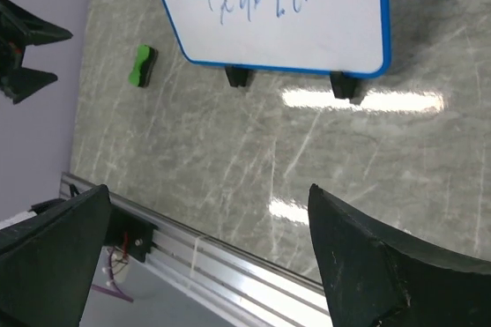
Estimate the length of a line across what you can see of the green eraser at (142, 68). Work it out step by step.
True size: about 7.3 cm
Edges: (137, 85), (149, 46)
Size in the image = sqrt((149 - 137)^2 + (85 - 46)^2) = 41 px
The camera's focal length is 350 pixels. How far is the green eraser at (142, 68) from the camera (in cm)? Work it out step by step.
Depth = focal length * true size / size in the image = 350 * 7.3 / 41 = 62.3 cm
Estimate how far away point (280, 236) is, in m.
0.41
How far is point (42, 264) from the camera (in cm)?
9.4
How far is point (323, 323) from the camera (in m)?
0.37
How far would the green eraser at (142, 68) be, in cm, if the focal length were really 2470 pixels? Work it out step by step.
Depth = focal length * true size / size in the image = 2470 * 7.3 / 41 = 439.8 cm
